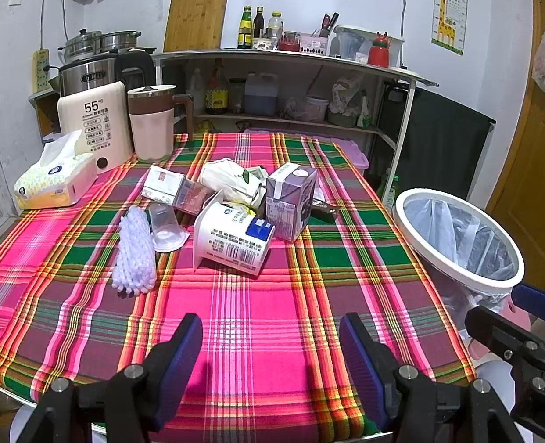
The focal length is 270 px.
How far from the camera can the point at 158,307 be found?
0.203 m

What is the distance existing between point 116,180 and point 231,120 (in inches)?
41.14

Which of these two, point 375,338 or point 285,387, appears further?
point 375,338

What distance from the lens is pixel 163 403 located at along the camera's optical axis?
6.2 centimetres

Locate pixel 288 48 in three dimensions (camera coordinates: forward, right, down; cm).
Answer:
(99.8, 7.0, -75.6)

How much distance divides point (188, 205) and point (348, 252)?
0.585 feet

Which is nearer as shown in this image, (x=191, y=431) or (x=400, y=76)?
(x=191, y=431)

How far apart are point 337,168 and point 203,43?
3.665ft

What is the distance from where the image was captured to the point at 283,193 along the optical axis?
0.850 feet

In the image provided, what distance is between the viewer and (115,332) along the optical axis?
6.95 inches

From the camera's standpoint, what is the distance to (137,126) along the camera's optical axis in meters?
0.406

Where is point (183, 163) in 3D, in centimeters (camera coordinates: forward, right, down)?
(44.4, -15.3, -10.2)

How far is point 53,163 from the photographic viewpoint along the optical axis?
31.6 centimetres

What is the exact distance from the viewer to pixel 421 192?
0.421m

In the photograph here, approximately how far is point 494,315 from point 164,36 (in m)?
1.587

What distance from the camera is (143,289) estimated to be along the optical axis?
207mm

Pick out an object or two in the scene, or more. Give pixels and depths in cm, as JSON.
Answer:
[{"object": "plaid table", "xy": [255, 340], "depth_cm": 18.8}]
